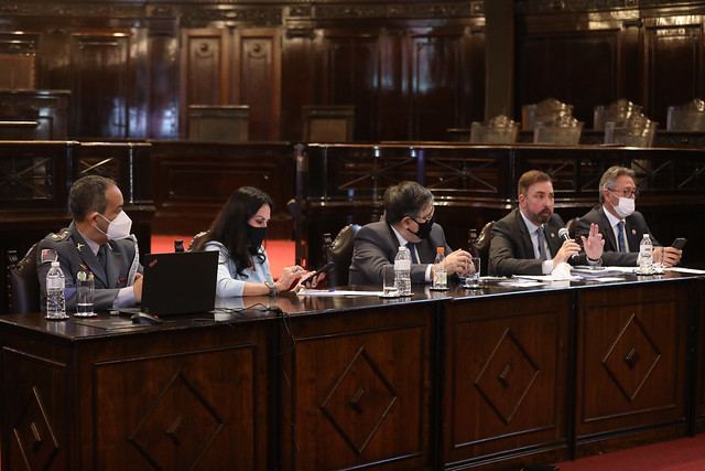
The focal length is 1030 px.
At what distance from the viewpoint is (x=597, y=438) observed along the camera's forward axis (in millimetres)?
4844

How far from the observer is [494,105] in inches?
529

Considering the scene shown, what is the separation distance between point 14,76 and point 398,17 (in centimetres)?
513

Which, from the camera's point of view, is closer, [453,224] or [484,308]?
[484,308]

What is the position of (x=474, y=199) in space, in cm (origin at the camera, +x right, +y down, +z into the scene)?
(99, -30, 839)

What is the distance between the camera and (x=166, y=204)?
1247cm

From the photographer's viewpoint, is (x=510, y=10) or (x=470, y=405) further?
(x=510, y=10)

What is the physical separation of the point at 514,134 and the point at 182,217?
4.10 m

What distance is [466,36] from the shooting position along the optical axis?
14.0m

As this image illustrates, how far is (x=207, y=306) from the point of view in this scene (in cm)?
383

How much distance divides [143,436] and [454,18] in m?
11.3

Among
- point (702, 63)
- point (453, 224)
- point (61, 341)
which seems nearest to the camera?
point (61, 341)

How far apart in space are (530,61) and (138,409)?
11401 millimetres

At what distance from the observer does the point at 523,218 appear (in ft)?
17.9

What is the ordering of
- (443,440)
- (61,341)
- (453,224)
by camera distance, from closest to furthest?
(61,341)
(443,440)
(453,224)

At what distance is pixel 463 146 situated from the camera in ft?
28.3

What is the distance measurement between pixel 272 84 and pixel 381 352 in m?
10.6

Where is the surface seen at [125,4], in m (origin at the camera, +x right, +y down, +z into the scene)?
(-3.10, -3.14, 13.98)

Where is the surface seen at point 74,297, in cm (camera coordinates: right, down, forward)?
(-107, 24, 394)

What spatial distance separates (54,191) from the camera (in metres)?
7.20

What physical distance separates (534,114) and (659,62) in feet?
6.22

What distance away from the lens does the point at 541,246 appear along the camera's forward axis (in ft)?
17.9
